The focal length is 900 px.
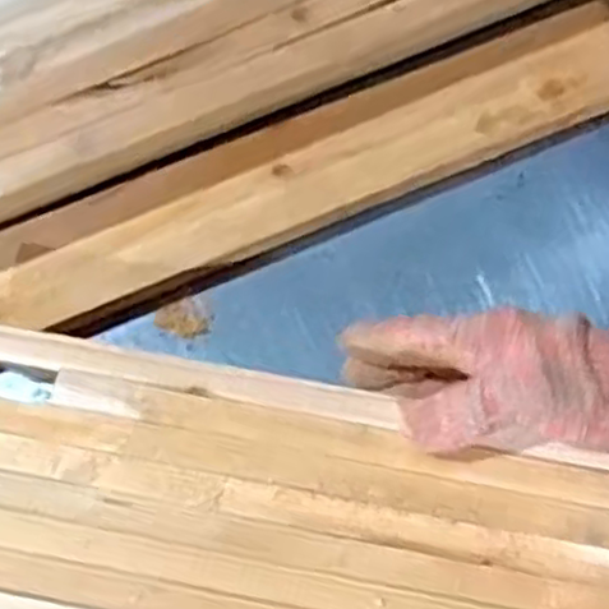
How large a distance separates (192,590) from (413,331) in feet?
0.554

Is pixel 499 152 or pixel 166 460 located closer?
pixel 166 460

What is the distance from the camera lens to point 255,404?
0.444 m

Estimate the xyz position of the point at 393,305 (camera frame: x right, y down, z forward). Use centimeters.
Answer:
(5.5, 0.1, 54.9)

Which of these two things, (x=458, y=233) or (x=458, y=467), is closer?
(x=458, y=467)

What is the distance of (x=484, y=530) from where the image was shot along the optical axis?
1.378ft

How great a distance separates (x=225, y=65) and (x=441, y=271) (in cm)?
17.3

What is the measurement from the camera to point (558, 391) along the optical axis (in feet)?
1.313

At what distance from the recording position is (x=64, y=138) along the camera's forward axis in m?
0.510

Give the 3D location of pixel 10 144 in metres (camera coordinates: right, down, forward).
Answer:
(-0.160, -0.086, 0.509)

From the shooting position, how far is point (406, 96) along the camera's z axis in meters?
0.556

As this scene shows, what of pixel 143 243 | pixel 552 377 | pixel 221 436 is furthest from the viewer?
pixel 143 243

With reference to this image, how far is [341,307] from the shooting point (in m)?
0.544

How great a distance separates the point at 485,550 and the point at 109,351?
0.687ft

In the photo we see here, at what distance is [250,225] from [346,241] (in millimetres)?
58

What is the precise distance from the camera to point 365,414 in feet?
1.442

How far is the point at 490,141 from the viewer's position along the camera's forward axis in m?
0.555

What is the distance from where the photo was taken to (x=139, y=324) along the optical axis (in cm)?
54.0

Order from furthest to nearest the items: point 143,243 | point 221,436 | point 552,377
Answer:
point 143,243
point 221,436
point 552,377

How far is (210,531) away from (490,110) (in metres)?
0.306

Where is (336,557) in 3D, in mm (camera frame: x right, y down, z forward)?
(15, 120, 421)

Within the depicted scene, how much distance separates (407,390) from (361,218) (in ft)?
0.377

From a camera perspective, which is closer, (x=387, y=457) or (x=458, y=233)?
(x=387, y=457)
